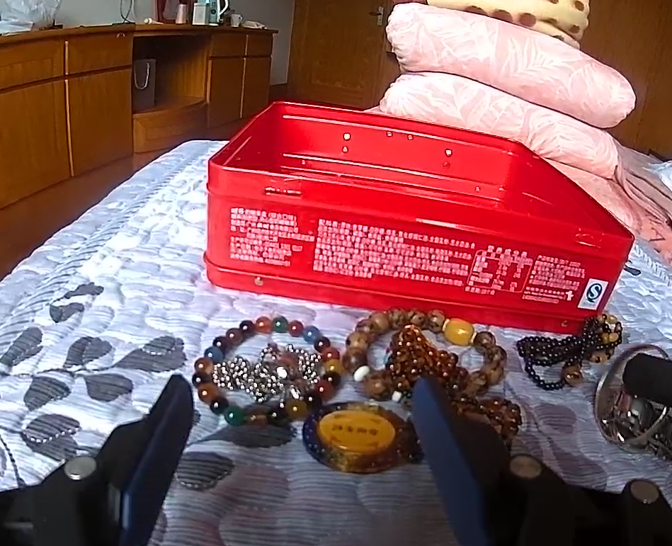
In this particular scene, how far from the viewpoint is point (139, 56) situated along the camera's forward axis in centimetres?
184.8

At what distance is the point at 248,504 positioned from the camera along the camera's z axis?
0.409ft

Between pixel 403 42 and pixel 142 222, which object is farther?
pixel 403 42

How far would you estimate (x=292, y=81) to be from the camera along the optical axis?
4055 millimetres

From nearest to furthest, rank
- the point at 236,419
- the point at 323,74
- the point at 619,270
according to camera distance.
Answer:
1. the point at 236,419
2. the point at 619,270
3. the point at 323,74

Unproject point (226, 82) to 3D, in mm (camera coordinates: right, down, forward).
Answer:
(-639, -1142, 2363)

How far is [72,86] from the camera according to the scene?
1.319 metres

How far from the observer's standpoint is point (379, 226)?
209 millimetres

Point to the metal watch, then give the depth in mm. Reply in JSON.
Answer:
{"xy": [639, 428], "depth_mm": 156}

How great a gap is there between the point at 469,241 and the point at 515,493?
156mm

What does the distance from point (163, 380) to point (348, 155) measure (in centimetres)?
30.7

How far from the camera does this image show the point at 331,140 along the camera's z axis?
0.407m

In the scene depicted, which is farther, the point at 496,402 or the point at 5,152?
the point at 5,152

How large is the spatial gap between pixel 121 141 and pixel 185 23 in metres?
0.873

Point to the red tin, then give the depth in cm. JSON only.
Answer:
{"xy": [416, 230], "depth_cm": 20.9}

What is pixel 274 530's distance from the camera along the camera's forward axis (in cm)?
11.8

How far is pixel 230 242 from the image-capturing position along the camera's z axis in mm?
218

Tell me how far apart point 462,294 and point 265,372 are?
11.5 cm

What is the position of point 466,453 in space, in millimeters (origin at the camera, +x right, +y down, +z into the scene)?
(27, 37, 81)
